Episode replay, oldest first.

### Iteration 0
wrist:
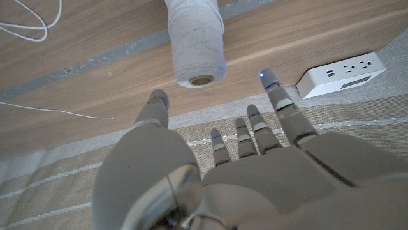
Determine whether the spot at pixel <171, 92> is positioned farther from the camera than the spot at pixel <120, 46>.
yes

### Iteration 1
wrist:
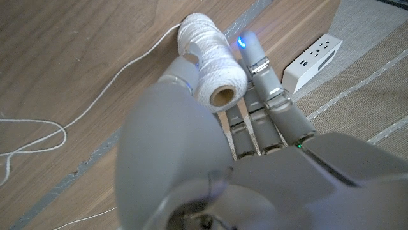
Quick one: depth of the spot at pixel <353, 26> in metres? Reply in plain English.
Measured from the camera, the spot at pixel <353, 26> is 0.387 metres away.
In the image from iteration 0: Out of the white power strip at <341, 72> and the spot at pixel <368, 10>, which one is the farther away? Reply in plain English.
Measured from the camera, the farther of the white power strip at <341, 72> and the spot at pixel <368, 10> is the white power strip at <341, 72>.
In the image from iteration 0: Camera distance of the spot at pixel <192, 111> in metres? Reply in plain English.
The image puts the spot at pixel <192, 111> at a depth of 0.441 metres.
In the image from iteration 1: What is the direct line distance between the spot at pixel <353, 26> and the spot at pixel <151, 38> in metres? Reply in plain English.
The direct distance between the spot at pixel <353, 26> and the spot at pixel <151, 38> works out to 0.543 metres.
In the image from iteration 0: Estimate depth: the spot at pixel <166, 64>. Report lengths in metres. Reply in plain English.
Seen from the camera, the spot at pixel <166, 64> lies at a depth of 0.251 metres.
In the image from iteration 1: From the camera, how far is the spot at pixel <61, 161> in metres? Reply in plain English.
From the lens, the spot at pixel <61, 161> is about 0.192 metres away.
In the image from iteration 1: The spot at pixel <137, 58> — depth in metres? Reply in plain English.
From where the picture was taken, the spot at pixel <137, 58> is about 0.163 metres away.
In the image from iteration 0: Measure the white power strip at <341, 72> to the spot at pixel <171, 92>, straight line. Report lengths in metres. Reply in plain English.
The spot at pixel <171, 92> lies at a distance from the white power strip at <341, 72> of about 0.378 metres.
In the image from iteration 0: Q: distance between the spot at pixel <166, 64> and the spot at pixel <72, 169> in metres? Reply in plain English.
The vector from the spot at pixel <166, 64> to the spot at pixel <72, 169> has a length of 0.516 metres.
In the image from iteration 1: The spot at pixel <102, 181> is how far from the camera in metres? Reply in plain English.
The spot at pixel <102, 181> appears at a camera distance of 0.261 metres.
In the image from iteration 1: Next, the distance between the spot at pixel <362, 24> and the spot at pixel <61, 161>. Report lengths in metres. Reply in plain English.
Straight-line distance, the spot at pixel <362, 24> to the spot at pixel <61, 161>: 0.707 metres.
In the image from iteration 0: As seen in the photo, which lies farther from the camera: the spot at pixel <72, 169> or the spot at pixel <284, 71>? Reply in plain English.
Measured from the camera, the farther of the spot at pixel <72, 169> and the spot at pixel <284, 71> is the spot at pixel <72, 169>.
